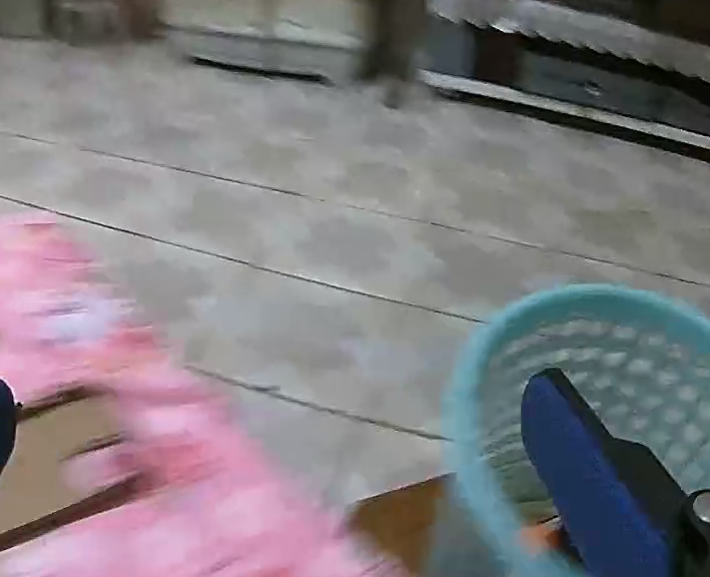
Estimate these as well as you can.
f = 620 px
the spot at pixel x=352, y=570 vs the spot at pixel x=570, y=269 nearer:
the spot at pixel x=352, y=570
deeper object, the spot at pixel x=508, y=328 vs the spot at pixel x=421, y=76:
the spot at pixel x=421, y=76
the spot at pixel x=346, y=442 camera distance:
91 cm
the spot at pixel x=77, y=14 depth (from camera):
224 cm
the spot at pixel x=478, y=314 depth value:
117 cm
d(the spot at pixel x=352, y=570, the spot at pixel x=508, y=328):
18 cm
